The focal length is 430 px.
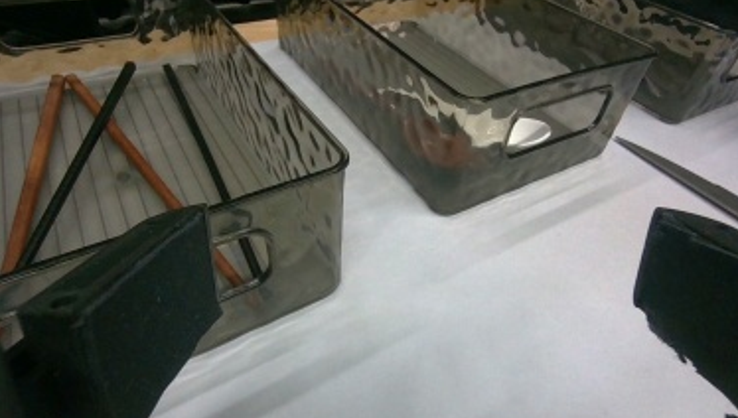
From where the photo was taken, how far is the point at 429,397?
0.172 metres

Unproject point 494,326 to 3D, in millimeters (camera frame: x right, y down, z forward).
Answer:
(58, 54, 197)

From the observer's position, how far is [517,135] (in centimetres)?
27.3

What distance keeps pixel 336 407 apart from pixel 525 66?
0.295 metres

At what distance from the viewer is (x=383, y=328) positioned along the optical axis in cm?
19.3

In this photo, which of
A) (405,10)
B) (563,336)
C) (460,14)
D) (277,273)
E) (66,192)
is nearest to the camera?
(277,273)

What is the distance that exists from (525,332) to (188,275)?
166mm

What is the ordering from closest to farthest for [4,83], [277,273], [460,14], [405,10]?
[277,273]
[4,83]
[460,14]
[405,10]

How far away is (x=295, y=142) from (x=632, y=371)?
0.183 metres

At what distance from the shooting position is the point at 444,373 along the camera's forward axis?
180mm

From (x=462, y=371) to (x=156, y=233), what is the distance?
0.484 feet

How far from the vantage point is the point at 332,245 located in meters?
0.181

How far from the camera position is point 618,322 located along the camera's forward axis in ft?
0.661

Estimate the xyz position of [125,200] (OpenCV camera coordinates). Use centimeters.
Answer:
(-13.4, -0.5, 24.0)

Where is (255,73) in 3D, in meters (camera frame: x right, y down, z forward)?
(-0.058, -0.069, 0.220)

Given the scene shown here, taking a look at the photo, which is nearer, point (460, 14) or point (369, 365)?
point (369, 365)

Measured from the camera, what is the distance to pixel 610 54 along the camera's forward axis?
0.905ft

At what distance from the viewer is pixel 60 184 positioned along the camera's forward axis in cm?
23.0

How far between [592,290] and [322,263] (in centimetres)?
13.9

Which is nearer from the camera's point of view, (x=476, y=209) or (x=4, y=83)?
(x=476, y=209)

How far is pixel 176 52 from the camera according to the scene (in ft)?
1.130

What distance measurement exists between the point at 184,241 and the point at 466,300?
0.159 meters
